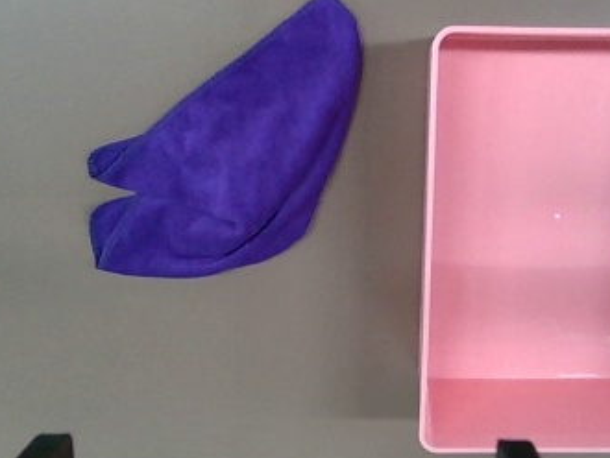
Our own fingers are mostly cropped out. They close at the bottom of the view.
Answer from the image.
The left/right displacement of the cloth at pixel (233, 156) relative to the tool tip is 7.1 cm to the left.
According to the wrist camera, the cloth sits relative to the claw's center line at 4.1 cm up.
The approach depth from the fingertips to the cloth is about 43.1 cm.
